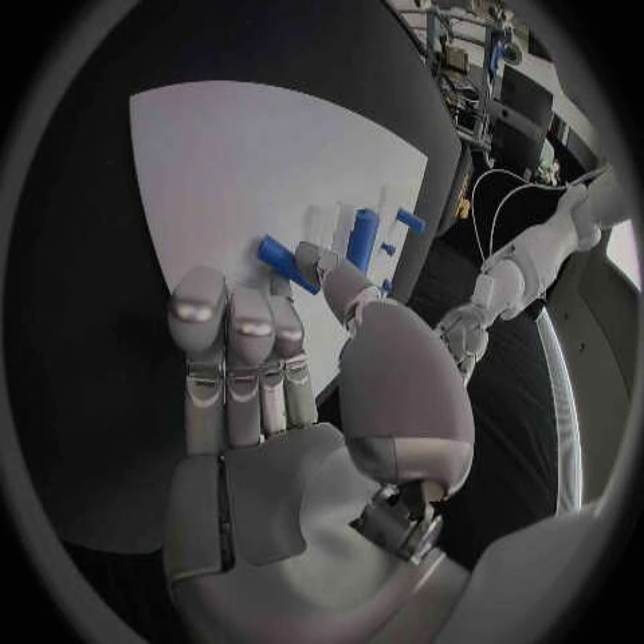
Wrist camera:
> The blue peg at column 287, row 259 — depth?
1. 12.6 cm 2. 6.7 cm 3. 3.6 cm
1.
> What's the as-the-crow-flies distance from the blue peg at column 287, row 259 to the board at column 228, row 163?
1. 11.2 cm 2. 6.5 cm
2.
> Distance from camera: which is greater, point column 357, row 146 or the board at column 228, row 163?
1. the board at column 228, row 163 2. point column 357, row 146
2.
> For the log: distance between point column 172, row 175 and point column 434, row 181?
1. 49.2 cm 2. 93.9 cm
1.
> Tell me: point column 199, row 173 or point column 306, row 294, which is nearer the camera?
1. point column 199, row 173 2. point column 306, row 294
1.
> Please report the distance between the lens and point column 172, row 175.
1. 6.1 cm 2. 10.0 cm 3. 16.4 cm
1.
